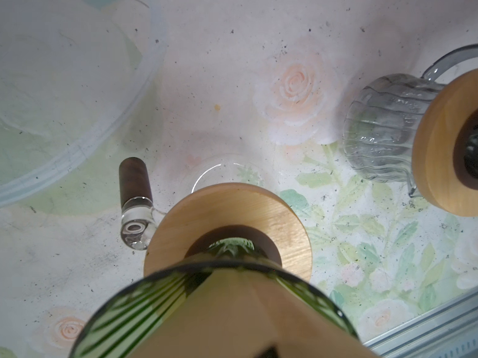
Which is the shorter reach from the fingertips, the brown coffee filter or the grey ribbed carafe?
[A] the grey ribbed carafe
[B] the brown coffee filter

B

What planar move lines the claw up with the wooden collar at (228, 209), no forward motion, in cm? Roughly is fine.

left by 1 centimetre; up by 2 centimetres

